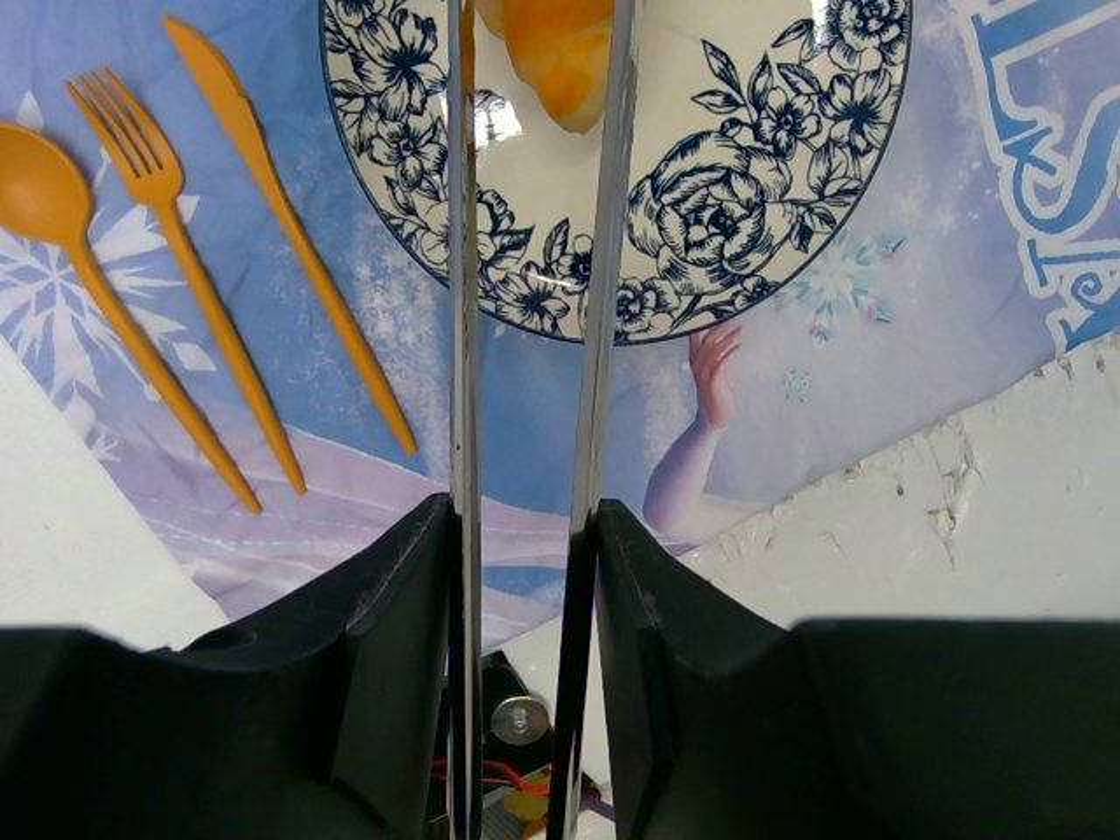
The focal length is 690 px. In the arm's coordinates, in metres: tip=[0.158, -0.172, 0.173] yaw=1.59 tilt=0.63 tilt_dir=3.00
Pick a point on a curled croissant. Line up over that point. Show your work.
Curled croissant: pixel (557, 39)
Going straight down, the gripper lands at: (499, 376)
Error right in the picture ≈ 0.019 m
Error up in the picture ≈ 0.123 m
Picture right, in the arm's axes = (cos(yaw), sin(yaw)) = (cos(1.59), sin(1.59)) = (-0.019, 1.000)
Picture up, in the arm's axes = (-sin(yaw), cos(yaw)) = (-1.000, -0.019)
Move = error right × picture right + error up × picture up = 0.019 × (-0.019, 1.000) + 0.123 × (-1.000, -0.019) = (-0.123, 0.017) m
Target = tip + move = (0.158, -0.172) + (-0.123, 0.017) = (0.035, -0.155) m
Distance to move = √((-0.123)² + 0.017²) = 0.124 m
Lined up already (within 0.02 m)? 0.124 ≥ 0.02, so no
